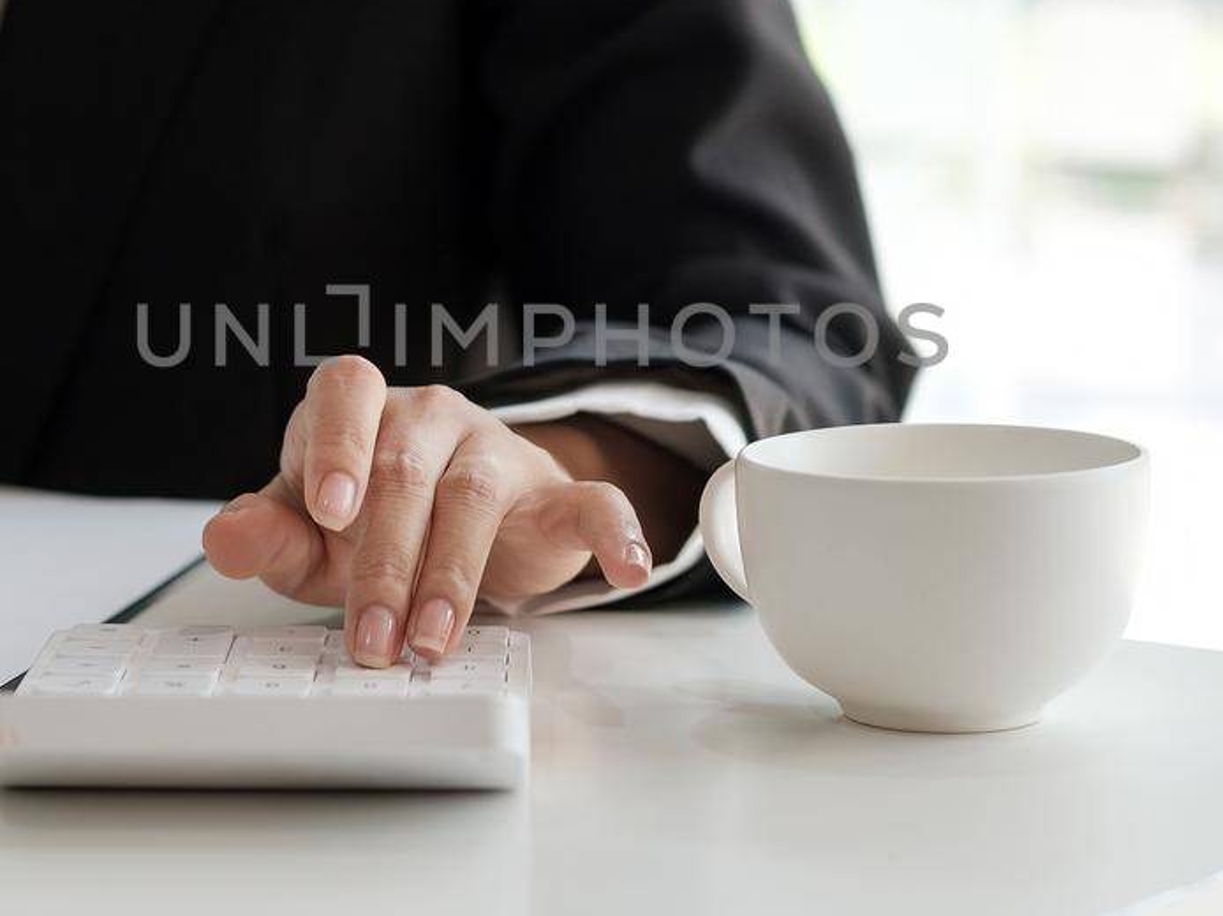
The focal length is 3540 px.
Looking through the camera, the white calculator is about 73.0 cm away.
Comparing the spot at (837, 231) with the white coffee cup, the nearer to the camera is the white coffee cup.
Seen from the camera, the spot at (66, 277) lies at a depth of 121.8 cm.
Measured point to point, the white calculator at (258, 714) and the white coffee cup at (934, 564) are 14.8 cm apart.
The distance from the camera to the spot at (732, 120) is 110.6 cm.
From the viewpoint of this photo, the spot at (335, 136) is 121.5 cm away.
